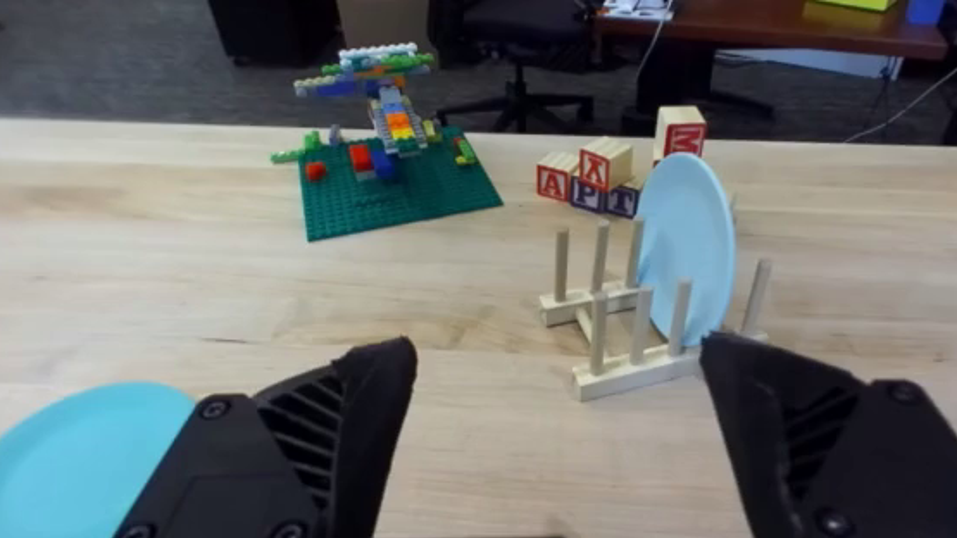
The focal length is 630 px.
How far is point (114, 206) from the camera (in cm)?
53.8
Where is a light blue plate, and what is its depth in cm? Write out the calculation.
Location: (687, 250)
Endpoints: (684, 154), (689, 345)
Size in pixels = sqrt((689 - 684)^2 + (345 - 154)^2) = 191 px
Actual size: about 11.0 cm
Depth = focal length * actual size / size in pixels = 630 * 11.0 / 191 = 36.3 cm
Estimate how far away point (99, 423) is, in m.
0.354
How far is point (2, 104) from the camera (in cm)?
285.9
